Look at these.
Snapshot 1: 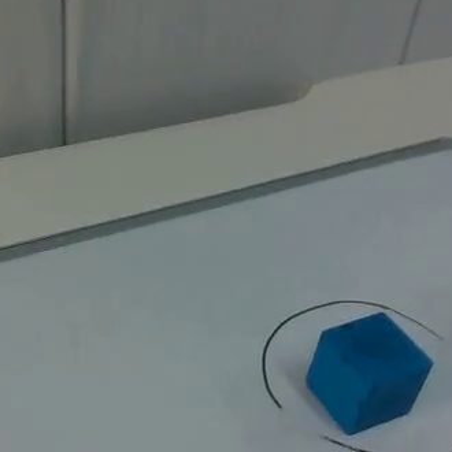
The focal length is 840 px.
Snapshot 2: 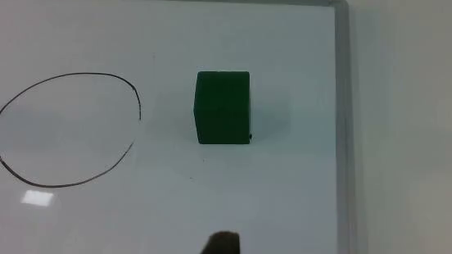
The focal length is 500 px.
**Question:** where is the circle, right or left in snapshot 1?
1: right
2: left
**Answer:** 1

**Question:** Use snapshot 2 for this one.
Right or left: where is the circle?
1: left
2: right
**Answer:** 1

